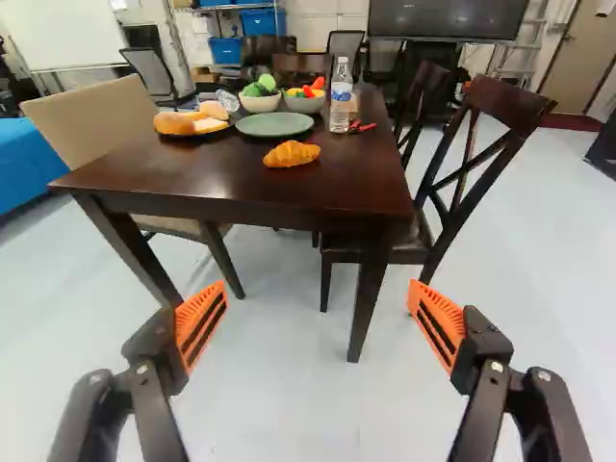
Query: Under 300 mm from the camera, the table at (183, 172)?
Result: No.
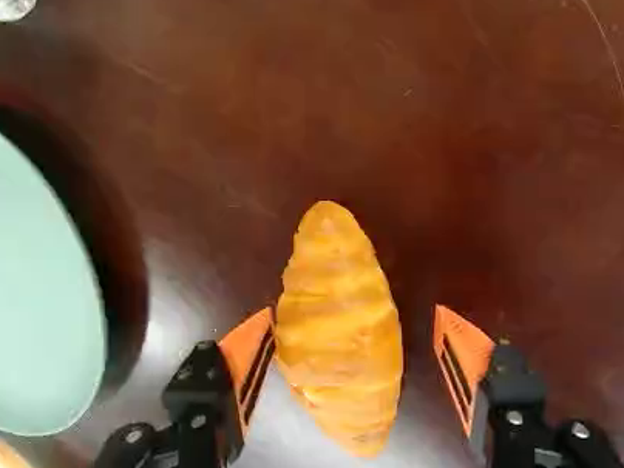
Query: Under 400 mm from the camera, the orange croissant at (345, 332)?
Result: Yes.
